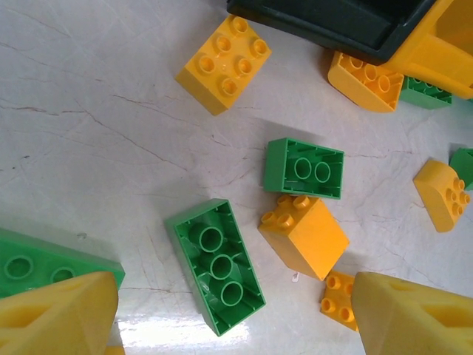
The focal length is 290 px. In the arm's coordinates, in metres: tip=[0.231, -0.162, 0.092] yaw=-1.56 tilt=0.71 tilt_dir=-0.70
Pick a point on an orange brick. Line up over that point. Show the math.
Orange brick: at (304, 233)
Going straight down, the gripper lands at: (172, 254)
Offset right in the image: about 0.069 m
Offset up in the image: about 0.008 m
Image right, in the arm's axes = (cos(yaw), sin(yaw)) = (cos(-1.56), sin(-1.56)) = (0.011, -1.000)
Image up, in the arm's axes = (-sin(yaw), cos(yaw)) = (1.000, 0.011)
Move = offset right * image right + offset up * image up = 0.069 * (0.011, -1.000) + 0.008 * (1.000, 0.011) = (0.009, -0.069) m
Target = tip + move = (0.231, -0.162) + (0.009, -0.069) = (0.240, -0.231) m
Distance to move = sqrt(0.009^2 + (-0.069)^2) = 0.070 m
Lined up already (within 0.02 m)? 0.070 >= 0.02, so no
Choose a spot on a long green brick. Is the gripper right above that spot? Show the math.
Long green brick: at (218, 267)
Going straight down, the gripper lands at: (172, 254)
Offset right in the image: about 0.024 m
Offset up in the image: about -0.008 m
Image right, in the arm's axes = (cos(yaw), sin(yaw)) = (cos(-1.56), sin(-1.56)) = (0.011, -1.000)
Image up, in the arm's axes = (-sin(yaw), cos(yaw)) = (1.000, 0.011)
Move = offset right * image right + offset up * image up = 0.024 * (0.011, -1.000) + (-0.008) * (1.000, 0.011) = (-0.008, -0.024) m
Target = tip + move = (0.231, -0.162) + (-0.008, -0.024) = (0.223, -0.186) m
Distance to move = sqrt((-0.008)^2 + (-0.024)^2) = 0.025 m
Lined up (within 0.02 m)? 0.025 >= 0.02, so no
